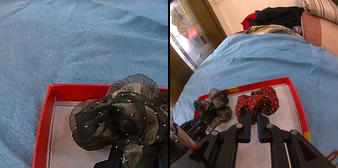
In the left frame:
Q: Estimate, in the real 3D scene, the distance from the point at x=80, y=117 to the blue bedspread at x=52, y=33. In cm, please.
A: 18.1 centimeters
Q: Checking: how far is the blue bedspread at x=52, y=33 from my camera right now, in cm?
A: 25.8 centimeters
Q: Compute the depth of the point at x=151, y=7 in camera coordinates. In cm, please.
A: 32.0 centimeters
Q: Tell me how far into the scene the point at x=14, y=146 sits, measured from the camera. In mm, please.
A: 151 millimeters
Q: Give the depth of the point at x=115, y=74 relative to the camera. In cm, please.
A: 20.6 centimeters
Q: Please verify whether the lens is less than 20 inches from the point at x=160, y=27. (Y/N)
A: Y
